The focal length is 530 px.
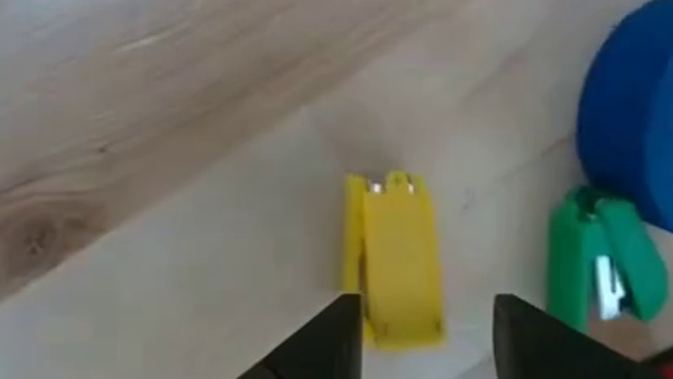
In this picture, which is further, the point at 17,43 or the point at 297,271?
the point at 297,271

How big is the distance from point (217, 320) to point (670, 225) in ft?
0.37

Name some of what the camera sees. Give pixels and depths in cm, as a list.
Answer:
- green clip (604,261): 13.2 cm
- small yellow clip (394,258): 11.3 cm

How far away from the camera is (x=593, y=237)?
0.13m

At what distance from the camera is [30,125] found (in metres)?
0.11

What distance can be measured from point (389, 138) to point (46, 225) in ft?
0.25

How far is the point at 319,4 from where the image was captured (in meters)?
0.12

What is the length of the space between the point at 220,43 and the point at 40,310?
2.76 inches

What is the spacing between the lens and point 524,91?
131 mm

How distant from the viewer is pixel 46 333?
121 mm

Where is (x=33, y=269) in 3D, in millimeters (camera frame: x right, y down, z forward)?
(-64, 17, 117)

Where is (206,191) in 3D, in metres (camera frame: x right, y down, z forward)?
(-0.029, 0.001, 0.121)

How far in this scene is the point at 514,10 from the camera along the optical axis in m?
0.13

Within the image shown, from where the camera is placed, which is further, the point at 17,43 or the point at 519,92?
the point at 519,92

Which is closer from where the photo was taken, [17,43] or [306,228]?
[17,43]

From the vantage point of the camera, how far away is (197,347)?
130 mm

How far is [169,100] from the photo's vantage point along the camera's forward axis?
115 mm
